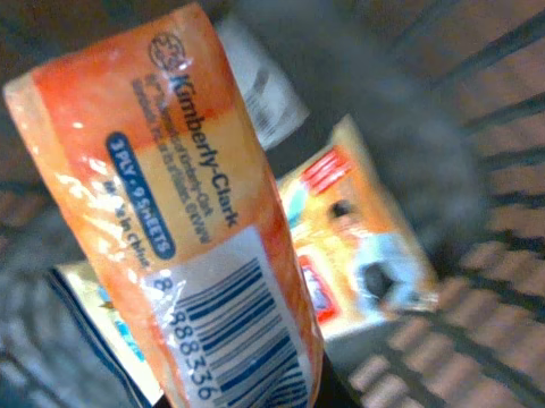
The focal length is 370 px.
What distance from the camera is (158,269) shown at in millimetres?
60

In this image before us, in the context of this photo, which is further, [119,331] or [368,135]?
[368,135]

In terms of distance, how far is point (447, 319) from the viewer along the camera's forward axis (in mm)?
231

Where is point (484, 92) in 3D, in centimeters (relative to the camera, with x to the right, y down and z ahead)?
(12.2, -6.4, 21.5)

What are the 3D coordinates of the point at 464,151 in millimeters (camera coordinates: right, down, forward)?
(128, -35, 249)

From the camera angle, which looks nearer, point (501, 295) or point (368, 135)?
point (501, 295)

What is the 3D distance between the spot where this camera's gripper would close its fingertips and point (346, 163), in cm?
16.6

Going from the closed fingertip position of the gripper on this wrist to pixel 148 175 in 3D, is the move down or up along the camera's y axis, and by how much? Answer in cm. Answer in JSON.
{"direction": "up", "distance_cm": 3.8}

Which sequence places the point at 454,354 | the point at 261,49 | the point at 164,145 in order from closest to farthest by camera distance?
the point at 164,145, the point at 454,354, the point at 261,49

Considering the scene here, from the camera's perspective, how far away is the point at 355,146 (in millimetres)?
248

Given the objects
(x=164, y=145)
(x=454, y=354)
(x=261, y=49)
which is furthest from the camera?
(x=261, y=49)

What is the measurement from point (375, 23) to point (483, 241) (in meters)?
0.159

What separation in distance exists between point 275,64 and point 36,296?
8.99 inches

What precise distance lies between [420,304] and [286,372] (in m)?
0.208

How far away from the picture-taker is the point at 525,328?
19.1cm

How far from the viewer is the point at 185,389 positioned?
6.3 centimetres

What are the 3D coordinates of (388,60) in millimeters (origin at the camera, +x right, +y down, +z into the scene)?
(75, -93, 240)

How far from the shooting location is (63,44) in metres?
0.146

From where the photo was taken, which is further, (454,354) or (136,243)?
(454,354)

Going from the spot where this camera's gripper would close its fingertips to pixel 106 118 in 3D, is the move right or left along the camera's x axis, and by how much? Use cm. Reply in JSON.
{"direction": "left", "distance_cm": 2.1}

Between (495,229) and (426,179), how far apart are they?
54 millimetres

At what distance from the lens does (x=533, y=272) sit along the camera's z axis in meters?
0.205

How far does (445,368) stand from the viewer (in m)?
0.210

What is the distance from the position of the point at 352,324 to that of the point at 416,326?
44 millimetres

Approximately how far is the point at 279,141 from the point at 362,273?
0.333ft

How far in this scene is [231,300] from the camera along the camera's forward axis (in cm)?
6.4

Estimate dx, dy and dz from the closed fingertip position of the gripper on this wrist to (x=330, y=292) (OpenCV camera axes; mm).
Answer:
(41, 23, 140)
